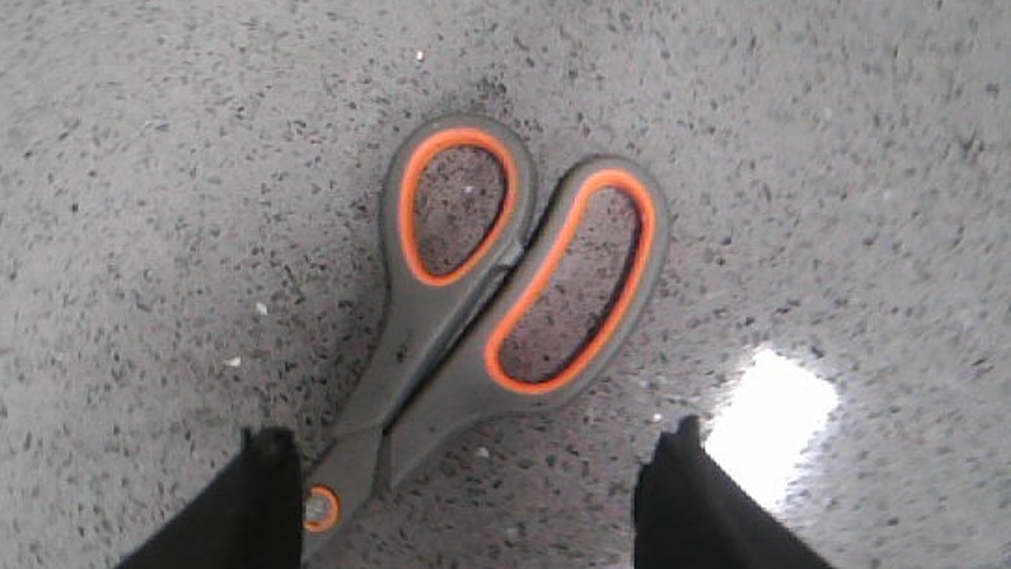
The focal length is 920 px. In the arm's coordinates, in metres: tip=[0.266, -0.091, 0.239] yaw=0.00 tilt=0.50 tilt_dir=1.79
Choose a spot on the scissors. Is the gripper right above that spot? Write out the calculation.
Scissors: at (433, 379)
Going straight down, the gripper lands at: (513, 427)
Offset right in the image: about -0.021 m
Offset up in the image: about 0.011 m
Image right, in the arm's axes = (cos(yaw), sin(yaw)) = (cos(0.00), sin(0.00)) = (1.000, 0.000)
Image up, in the arm's axes = (-sin(yaw), cos(yaw)) = (0.000, 1.000)
Move = offset right * image right + offset up * image up = -0.021 * (1.000, 0.000) + 0.011 * (0.000, 1.000) = (-0.021, 0.011) m
New position = tip + move = (0.266, -0.091) + (-0.021, 0.011) = (0.245, -0.080) m
Distance to move = sqrt((-0.021)^2 + 0.011^2) = 0.024 m
Lined up (within 0.02 m)? 0.024 >= 0.02, so no
